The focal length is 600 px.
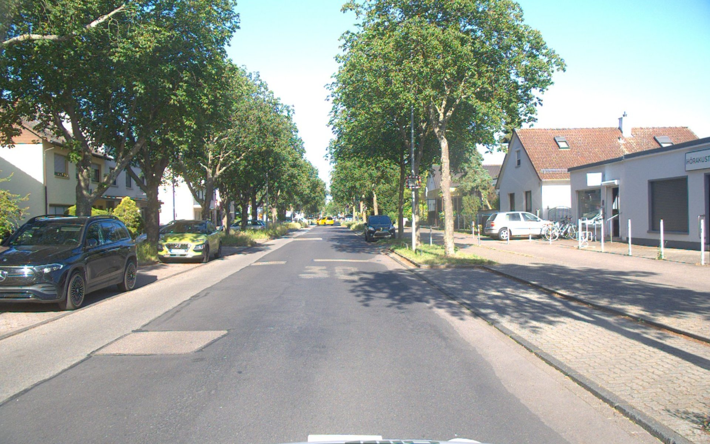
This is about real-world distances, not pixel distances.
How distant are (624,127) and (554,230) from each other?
13516 mm

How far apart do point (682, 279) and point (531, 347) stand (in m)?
7.29

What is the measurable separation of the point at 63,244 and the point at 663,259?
15.4 metres

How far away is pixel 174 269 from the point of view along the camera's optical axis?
1944cm

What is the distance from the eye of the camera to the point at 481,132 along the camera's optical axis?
84.2ft

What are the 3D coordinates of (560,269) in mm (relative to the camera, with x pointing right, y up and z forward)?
(5128, -1263, 15354)

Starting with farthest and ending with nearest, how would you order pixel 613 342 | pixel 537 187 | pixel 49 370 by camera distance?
pixel 537 187
pixel 613 342
pixel 49 370

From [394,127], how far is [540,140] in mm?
12403

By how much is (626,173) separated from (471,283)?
14297 mm

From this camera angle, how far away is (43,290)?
10.0 metres

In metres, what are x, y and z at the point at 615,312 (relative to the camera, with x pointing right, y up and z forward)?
(4.01, -1.40, 9.38)

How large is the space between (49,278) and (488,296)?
8.10 m

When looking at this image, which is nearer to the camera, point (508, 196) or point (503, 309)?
point (503, 309)

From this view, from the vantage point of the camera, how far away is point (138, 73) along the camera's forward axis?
18.1 m

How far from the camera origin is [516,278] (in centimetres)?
1440

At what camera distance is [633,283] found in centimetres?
1209

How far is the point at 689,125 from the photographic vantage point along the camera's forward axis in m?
39.2

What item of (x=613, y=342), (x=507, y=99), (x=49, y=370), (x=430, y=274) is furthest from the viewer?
(x=507, y=99)

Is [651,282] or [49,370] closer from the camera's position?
[49,370]

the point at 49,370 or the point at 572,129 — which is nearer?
the point at 49,370

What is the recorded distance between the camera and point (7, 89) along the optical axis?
17.1 meters

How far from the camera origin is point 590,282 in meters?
12.6

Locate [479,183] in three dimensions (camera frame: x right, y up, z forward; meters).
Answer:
(9.61, 2.71, 48.42)
